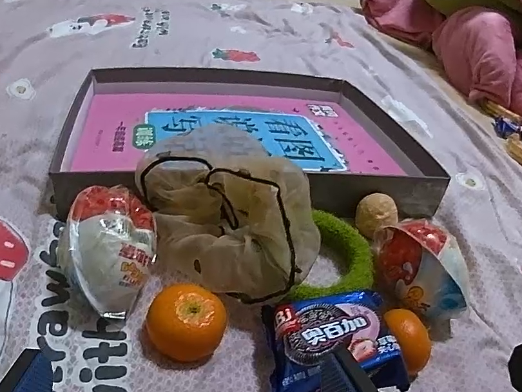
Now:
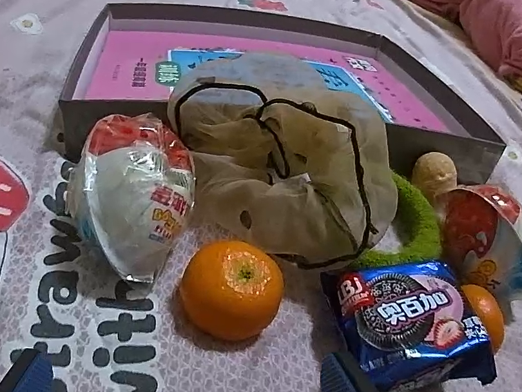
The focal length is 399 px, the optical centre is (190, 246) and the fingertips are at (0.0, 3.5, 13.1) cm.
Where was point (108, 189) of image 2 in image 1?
[87, 249]
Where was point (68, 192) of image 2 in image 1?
[59, 248]
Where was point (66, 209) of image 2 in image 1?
[57, 262]
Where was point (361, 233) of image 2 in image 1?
[289, 273]
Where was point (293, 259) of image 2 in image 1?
[238, 296]
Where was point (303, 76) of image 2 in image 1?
[246, 144]
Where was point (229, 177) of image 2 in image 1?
[184, 233]
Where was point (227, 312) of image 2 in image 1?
[179, 340]
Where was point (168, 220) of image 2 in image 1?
[133, 270]
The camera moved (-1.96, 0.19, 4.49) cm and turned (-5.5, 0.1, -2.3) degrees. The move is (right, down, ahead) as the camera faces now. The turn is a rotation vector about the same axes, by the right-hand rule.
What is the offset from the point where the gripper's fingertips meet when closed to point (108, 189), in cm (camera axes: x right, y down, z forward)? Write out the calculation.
Match in image 1: (87, 249)
Lens distortion: small
With the camera's turn undone = (87, 249) rotated by (5.5, -0.1, 2.3) degrees = (87, 206)
Parallax in x = 87 - 108 = -21 px
Pixels from centre = 87 - 190 = -103 px
Depth = (focal length * move right - pixels from centre * move ahead) / parallax = (399 * (-1.96) - (-103) * 4.49) / (-21) = (-782.04 - (-462.47)) / (-21) = -319.57 / (-21) = 15.2 cm
Right of the camera = (x - centre x) * depth / focal length = (108 - 190) * 15.2 / 399 = -3.1 cm
Down from the camera = (y - centre y) * depth / focal length = (189 - 246) * 15.2 / 399 = -2.2 cm
Offset = (right, down, depth) - fingertips = (-3.1, -2.2, 15.2) - (0.0, 3.5, 13.1) = (-3.1, -5.7, 2.1) cm
Would closing now pinch that exact spot? no
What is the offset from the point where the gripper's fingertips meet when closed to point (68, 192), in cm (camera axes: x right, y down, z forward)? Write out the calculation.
Match in image 1: (59, 248)
Lens distortion: too large to triangulate
Estimated depth ≈ 15.9 cm
Right of the camera ≈ -5.0 cm
Down from the camera ≈ -2.3 cm
Offset = (right, down, depth) - fingertips = (-5.0, -2.3, 15.9) - (0.0, 3.5, 13.1) = (-5.0, -5.8, 2.8) cm
Would closing now pinch that exact spot? no
